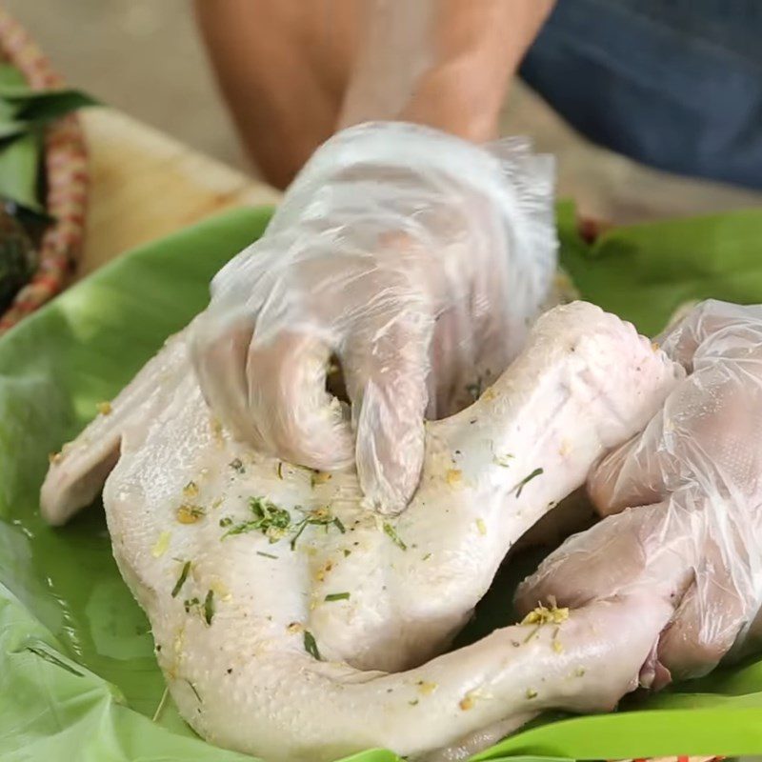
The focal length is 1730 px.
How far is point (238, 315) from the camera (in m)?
0.62
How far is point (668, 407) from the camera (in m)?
0.61
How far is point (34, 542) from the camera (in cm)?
70.0
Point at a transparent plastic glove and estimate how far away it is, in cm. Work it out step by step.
Location: (378, 300)
Endpoints: (250, 440), (521, 143)
Size in the image = sqrt((521 - 250)^2 + (440 - 143)^2) = 402 px
Real size: about 14.5 cm
Depth = focal length * real size / size in the image = 1730 * 14.5 / 402 = 62.4 cm
